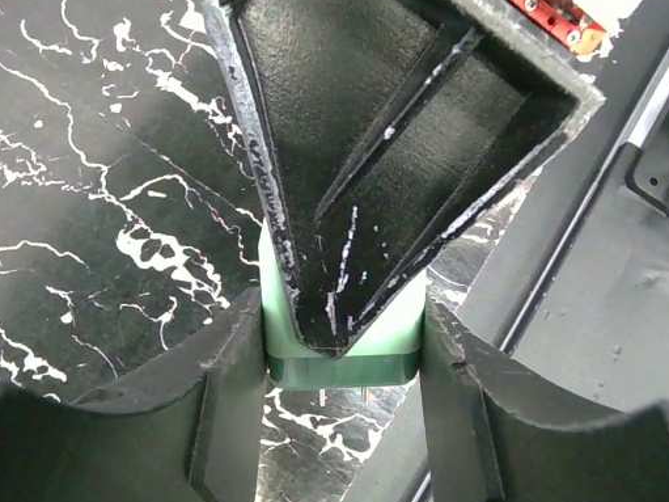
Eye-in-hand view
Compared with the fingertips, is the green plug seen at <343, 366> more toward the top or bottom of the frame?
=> bottom
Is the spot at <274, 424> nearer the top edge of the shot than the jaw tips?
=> no
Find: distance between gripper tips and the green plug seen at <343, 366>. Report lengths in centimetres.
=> 2.6 centimeters
